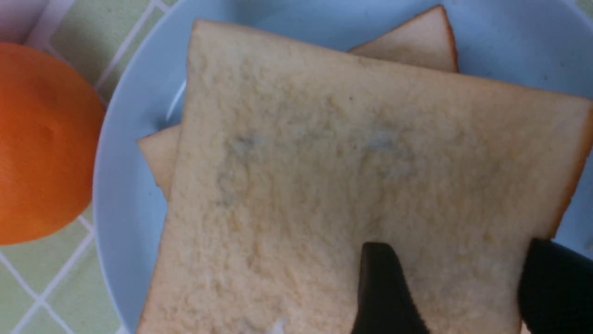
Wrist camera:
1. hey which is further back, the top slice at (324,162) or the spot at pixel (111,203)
spot at pixel (111,203)
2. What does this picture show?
Slices of bread are stacked on a plate on a checked surface, with a round fruit beside it and a gripper's fingers at the bottom edge.
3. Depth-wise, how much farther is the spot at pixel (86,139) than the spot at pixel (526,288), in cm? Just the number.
5.4
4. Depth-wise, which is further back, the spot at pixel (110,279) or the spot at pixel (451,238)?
spot at pixel (110,279)
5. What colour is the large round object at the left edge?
It is orange.
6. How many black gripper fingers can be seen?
Two fingers.
